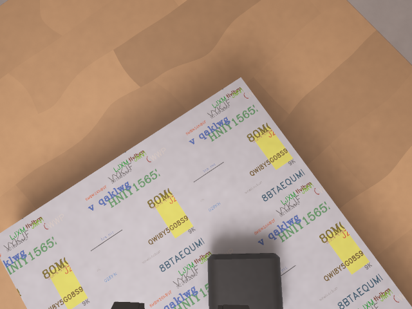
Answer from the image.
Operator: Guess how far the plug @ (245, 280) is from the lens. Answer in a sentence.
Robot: The camera is 7.1 in from the plug @ (245, 280).
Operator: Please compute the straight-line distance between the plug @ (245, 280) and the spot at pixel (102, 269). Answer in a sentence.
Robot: I'd say 2.9 in.
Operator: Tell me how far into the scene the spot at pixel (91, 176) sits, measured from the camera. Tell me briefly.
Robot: Maybe 8.1 in.
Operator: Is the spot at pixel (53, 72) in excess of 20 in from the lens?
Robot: No.
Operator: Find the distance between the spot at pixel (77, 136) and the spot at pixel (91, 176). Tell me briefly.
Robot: approx 1.9 in
